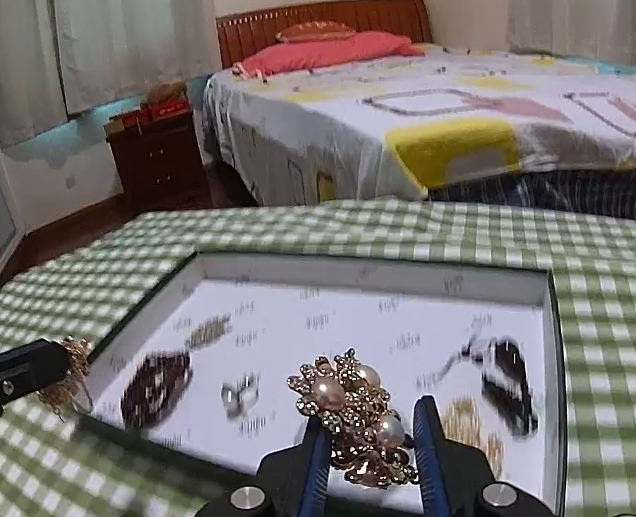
Q1. please estimate depth for pixel 537,26
Use a full sentence.
A1. Seen from the camera, pixel 537,26 lies at a depth of 166 cm.

Q2. Which is the more faraway one, pixel 241,32 or pixel 315,66? Use a full sentence.
A2. Measured from the camera, the farther of pixel 241,32 and pixel 315,66 is pixel 241,32.

Q3. Okay, how far behind pixel 278,393 does pixel 547,123 sit? Use a full sentence.
A3. Subtracting the depth of pixel 278,393 from that of pixel 547,123 gives 34 cm.

